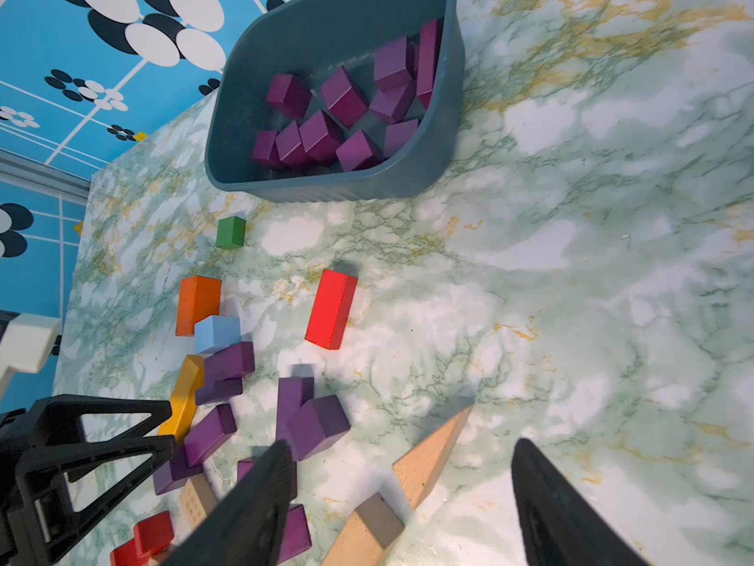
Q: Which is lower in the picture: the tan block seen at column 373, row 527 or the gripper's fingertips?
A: The tan block seen at column 373, row 527 is lower in the picture.
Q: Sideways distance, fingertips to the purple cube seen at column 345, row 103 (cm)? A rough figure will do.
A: Maybe 5 cm to the left.
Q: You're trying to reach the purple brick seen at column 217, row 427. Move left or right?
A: Should be left.
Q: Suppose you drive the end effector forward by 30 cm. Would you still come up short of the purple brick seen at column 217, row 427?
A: No.
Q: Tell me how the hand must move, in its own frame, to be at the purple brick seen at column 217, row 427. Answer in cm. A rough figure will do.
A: The TCP reaches the purple brick seen at column 217, row 427 after a tool-frame translation of 17 cm to the left, 17 cm down and 15 cm forward.
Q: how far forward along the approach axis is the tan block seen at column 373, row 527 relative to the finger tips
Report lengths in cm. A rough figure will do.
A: That'd be 5 cm.
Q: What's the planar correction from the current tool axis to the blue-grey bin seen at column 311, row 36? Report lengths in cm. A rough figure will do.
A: It's 8 cm to the left and 14 cm up.
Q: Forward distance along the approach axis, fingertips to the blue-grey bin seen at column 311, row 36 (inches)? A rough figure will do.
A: Looks like 12 in.
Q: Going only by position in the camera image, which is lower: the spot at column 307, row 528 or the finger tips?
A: The spot at column 307, row 528 is lower in the camera image.
